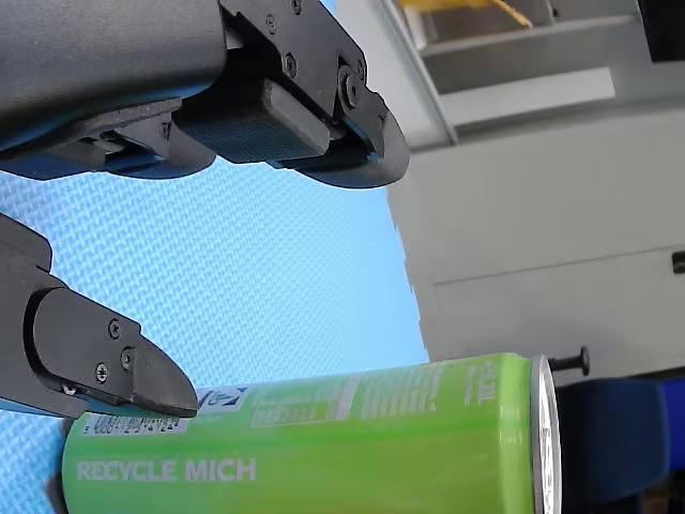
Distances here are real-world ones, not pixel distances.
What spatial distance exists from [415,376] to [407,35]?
2.084m

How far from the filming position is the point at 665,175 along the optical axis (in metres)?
2.132

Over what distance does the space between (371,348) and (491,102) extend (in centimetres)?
215.1

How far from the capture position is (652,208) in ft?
7.124

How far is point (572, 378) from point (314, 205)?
2.178m

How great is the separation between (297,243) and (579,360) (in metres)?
2.004

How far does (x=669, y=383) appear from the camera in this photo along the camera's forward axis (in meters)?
2.233

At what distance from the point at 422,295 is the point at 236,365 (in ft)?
7.329

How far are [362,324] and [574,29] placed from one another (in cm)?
215.2

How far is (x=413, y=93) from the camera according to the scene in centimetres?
225.7

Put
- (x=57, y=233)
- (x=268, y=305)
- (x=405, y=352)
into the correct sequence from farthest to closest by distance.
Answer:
(x=405, y=352) → (x=268, y=305) → (x=57, y=233)

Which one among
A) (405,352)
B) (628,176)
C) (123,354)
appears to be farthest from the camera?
(628,176)

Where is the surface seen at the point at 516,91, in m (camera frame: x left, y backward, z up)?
(-0.804, -2.378, 0.722)

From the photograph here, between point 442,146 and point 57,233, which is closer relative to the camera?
point 57,233

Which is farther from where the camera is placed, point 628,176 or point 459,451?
point 628,176

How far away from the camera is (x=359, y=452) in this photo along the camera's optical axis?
0.544 ft

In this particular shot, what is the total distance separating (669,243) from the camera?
7.134 ft

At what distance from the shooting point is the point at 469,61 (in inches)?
92.64

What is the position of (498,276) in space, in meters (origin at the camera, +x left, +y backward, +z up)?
(-0.709, -2.402, 0.057)

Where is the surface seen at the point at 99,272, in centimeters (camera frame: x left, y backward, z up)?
(6.7, -24.4, 0.7)

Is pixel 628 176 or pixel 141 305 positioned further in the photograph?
pixel 628 176

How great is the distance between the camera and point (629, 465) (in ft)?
6.762

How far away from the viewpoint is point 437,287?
8.149 ft
